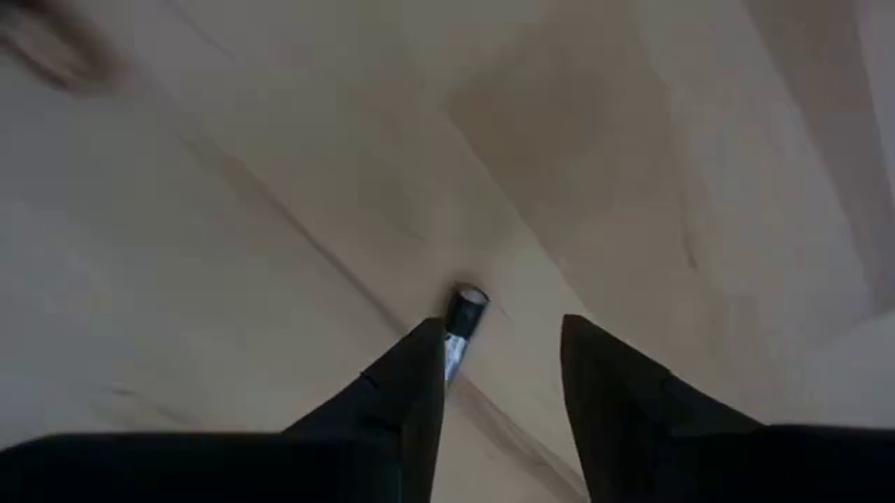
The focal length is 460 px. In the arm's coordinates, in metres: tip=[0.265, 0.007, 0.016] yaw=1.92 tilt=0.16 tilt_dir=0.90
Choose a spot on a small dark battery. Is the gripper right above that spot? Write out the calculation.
Small dark battery: pixel (460, 315)
Spot straight below the gripper: (480, 277)
Gap right in the image ≈ -0.006 m
Gap up in the image ≈ -0.012 m
Image right, in the arm's axes = (cos(yaw), sin(yaw)) = (cos(1.92), sin(1.92)) = (-0.342, 0.940)
Image up, in the arm's axes = (-sin(yaw), cos(yaw)) = (-0.940, -0.342)
Move = gap right · image right + gap up · image up = -0.006 · (-0.342, 0.940) + (-0.012) · (-0.940, -0.342) = (0.013, -0.002) m
Goal = tip + move = (0.265, 0.007) + (0.013, -0.002) = (0.278, 0.005) m
Length of the move = √(0.013² + (-0.002)²) = 0.013 m
Lined up (within 0.02 m)? 0.013 < 0.02, so yes
